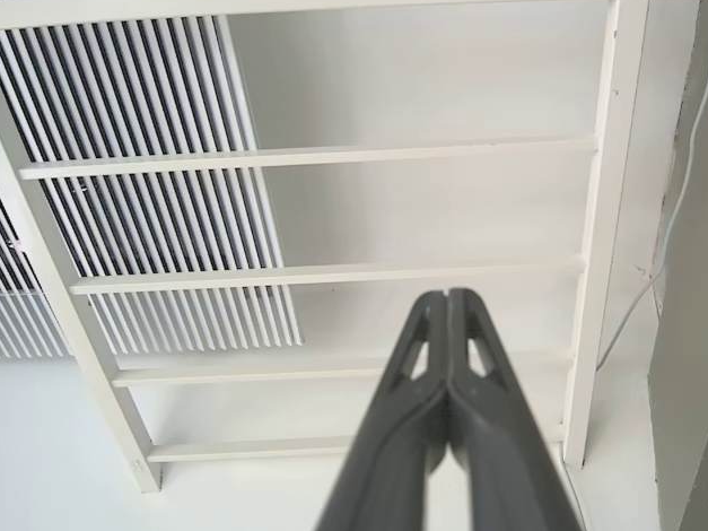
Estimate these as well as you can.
Q1. For this image, is the surface at x=383, y=233 less than 58 cm away from the camera?
A1. no

Q2. For this image, is the surface at x=498, y=125 less than 80 cm away from the camera?
A2. no

Q3. For this image, is the surface at x=136, y=188 less than 40 cm away from the camera?
A3. no

Q4. For this image, is the surface at x=648, y=237 less than 42 cm away from the camera?
A4. no

Q5. For this image, is the surface at x=300, y=111 less than 51 cm away from the camera?
A5. no

